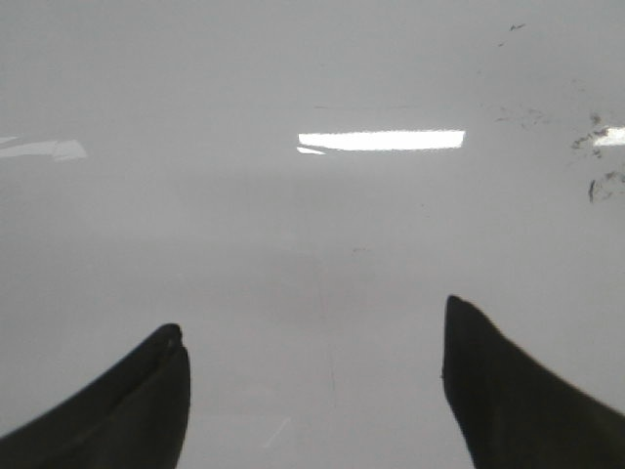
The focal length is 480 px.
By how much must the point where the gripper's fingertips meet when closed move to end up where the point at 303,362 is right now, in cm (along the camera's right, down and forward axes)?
(-0.7, 6.7, 22.8)

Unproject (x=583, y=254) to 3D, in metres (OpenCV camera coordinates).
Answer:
(0.185, 0.021, 0.327)

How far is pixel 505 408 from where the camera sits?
85 mm

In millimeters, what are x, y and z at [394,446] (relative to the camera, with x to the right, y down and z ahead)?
(60, 158, 344)

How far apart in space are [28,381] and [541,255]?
0.386 metres

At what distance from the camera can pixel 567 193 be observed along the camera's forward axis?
32.5 centimetres

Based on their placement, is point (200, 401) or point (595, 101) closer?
point (595, 101)

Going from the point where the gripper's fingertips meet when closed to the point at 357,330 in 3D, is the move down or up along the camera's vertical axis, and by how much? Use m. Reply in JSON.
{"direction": "down", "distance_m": 0.044}

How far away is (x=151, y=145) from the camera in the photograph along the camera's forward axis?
1.128 feet

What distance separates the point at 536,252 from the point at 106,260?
0.998ft

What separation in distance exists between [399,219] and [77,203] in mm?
233

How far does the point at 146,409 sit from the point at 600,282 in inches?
12.90

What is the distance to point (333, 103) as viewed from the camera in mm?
330

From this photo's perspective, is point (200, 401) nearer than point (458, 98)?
No

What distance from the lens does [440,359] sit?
0.338 m

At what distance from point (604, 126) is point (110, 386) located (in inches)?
13.42

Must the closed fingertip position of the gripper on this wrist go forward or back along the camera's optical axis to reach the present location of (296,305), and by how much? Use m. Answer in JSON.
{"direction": "forward", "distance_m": 0.226}

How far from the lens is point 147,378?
0.090m

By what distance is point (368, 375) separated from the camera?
342mm

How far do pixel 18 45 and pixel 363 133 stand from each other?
0.832 ft

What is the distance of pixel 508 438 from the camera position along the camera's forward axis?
0.085m

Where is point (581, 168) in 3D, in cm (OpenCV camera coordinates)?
(18.1, -3.6, 32.3)

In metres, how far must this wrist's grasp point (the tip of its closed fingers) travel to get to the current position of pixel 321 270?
0.223

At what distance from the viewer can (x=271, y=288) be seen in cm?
34.3
